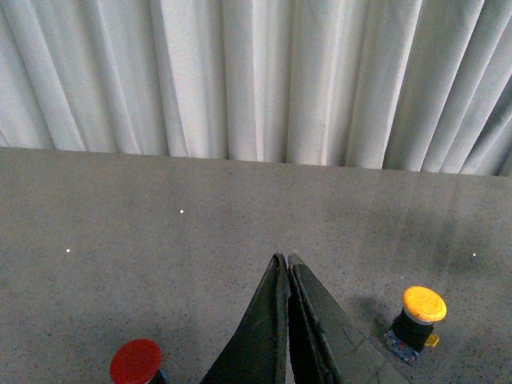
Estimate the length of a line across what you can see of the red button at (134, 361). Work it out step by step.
Real size ≈ 3.5 cm
Opposite edges: (111, 361), (161, 361)
Size in the image = 161 - 111 = 50 px
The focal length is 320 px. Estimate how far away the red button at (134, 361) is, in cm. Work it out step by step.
Distance = focal length × real size / size in the image = 320 × 3.5 / 50 = 22.4 cm
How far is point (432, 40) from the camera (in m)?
0.543
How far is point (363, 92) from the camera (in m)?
0.610
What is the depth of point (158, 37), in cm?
55.9
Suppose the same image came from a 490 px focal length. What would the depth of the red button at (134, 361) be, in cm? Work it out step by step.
Distance = focal length × real size / size in the image = 490 × 3.5 / 50 = 34.3 cm
